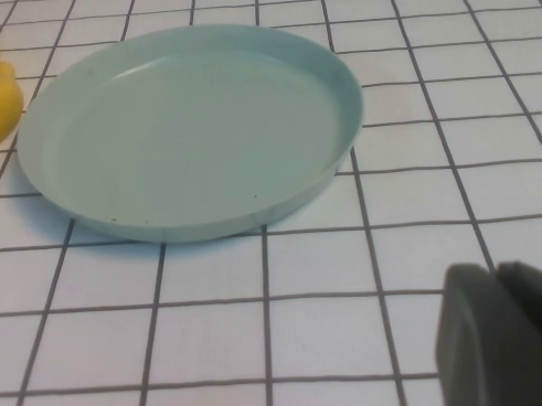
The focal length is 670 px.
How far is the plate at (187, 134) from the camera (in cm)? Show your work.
Real span ≈ 18.7 cm
Edge pixels: (23, 167), (362, 100)
Span in the image = √((362 - 23)² + (167 - 100)²) = 346 px
Depth = focal length × real span / span in the image = 670 × 18.7 / 346 = 36.2 cm
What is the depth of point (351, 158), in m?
0.360
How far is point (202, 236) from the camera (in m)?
0.310
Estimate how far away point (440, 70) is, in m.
0.419
